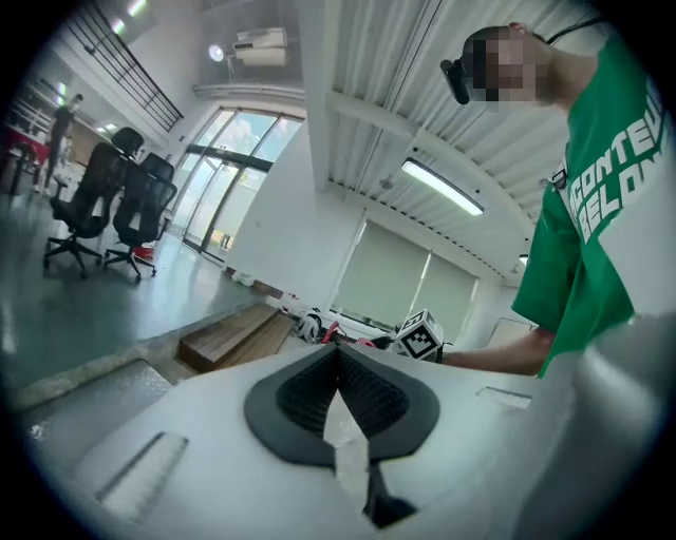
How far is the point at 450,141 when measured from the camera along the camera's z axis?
1.19m

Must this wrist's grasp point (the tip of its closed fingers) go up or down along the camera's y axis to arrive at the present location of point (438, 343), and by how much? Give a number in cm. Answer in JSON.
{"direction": "down", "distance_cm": 8.9}

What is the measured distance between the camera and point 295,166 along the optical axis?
308.5 cm

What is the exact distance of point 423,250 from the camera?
3381 millimetres

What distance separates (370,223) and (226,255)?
10.174 feet

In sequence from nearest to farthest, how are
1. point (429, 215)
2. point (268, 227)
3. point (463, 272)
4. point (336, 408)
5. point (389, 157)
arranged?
point (336, 408) → point (389, 157) → point (429, 215) → point (268, 227) → point (463, 272)

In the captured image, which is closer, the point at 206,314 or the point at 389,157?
the point at 206,314

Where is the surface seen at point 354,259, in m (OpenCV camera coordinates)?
(0.362, -0.096, 3.243)

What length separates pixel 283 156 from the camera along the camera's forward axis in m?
3.07

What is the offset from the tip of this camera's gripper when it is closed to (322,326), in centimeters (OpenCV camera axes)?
(-28.2, 116.3, 288.9)

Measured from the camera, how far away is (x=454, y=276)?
3.40 m

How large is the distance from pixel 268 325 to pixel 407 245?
311.5 centimetres

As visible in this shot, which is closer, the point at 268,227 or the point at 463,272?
the point at 268,227

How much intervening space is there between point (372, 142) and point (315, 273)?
7.717 feet

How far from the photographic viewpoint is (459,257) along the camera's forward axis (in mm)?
3301

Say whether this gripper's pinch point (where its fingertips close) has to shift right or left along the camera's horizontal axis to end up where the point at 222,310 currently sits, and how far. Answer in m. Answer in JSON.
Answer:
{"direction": "left", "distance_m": 1.242}

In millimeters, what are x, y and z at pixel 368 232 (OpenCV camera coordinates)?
(663, -679, 3292)

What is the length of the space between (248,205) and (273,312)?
8.368 feet

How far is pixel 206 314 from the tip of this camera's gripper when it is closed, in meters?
1.73

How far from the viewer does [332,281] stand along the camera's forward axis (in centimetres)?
307.5

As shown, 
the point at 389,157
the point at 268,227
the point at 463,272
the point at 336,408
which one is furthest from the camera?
the point at 463,272

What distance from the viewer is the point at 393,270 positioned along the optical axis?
330.4 centimetres

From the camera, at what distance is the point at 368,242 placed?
3.28m

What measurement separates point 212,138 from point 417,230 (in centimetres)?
611.4

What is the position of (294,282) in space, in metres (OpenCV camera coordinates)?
(-0.822, 0.340, 3.016)

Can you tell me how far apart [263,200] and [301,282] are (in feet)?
6.14
